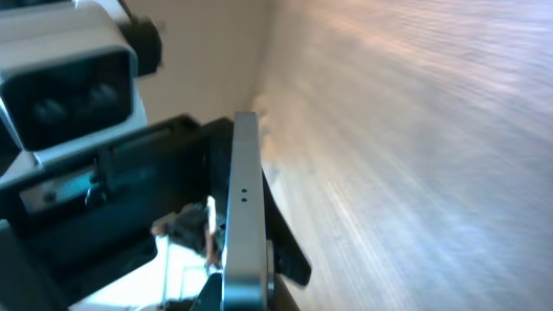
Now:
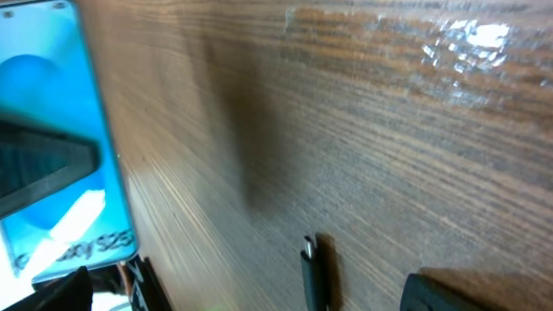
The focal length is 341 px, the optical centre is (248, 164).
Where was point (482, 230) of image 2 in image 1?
out of view
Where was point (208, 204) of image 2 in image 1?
[399, 254]
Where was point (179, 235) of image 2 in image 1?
[334, 257]
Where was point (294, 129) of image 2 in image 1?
out of view
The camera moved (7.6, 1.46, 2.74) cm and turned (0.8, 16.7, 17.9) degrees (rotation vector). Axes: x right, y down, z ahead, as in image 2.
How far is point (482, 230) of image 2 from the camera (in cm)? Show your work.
Match in image 1: out of view, so can't triangulate
Depth ~ 7.6 cm
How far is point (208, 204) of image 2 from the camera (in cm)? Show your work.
Match in image 1: (399, 254)
Lens distortion: small
Corrected for the turn = (399, 254) rotated by (-0.8, -16.7, -17.9) degrees = (311, 219)
Parallax in x = 311 - 208 = 103 px
Pixels from centre = 311 - 248 = 63 px
Depth = (focal length * move right - pixels from centre * move ahead) / parallax = (341 * 7.6 - 63 * 2.74) / 103 = (2591.6 - 172.62) / 103 = 2418.98 / 103 = 23.5 cm
